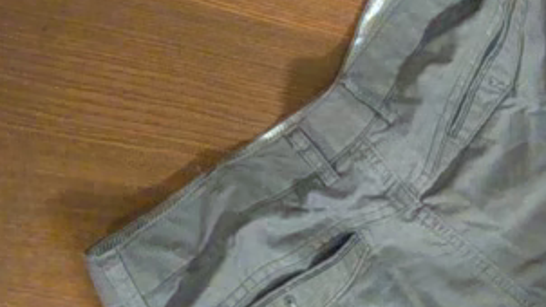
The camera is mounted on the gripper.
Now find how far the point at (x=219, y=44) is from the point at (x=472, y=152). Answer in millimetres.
207 millimetres
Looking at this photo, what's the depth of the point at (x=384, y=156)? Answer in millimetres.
428 millimetres
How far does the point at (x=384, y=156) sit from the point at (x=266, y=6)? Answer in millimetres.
138 millimetres
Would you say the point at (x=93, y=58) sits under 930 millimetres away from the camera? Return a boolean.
true
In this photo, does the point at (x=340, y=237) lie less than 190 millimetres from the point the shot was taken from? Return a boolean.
false
